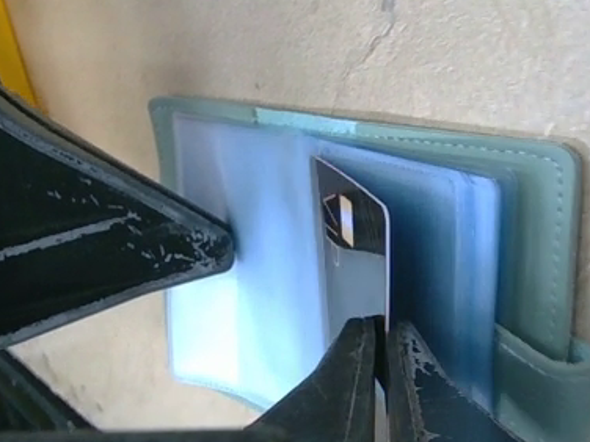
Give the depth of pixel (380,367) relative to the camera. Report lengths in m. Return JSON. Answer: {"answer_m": 0.125}
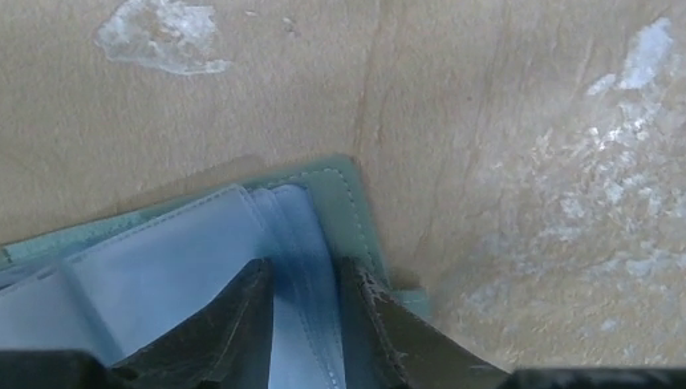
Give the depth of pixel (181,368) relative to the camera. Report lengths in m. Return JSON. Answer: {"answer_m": 0.075}
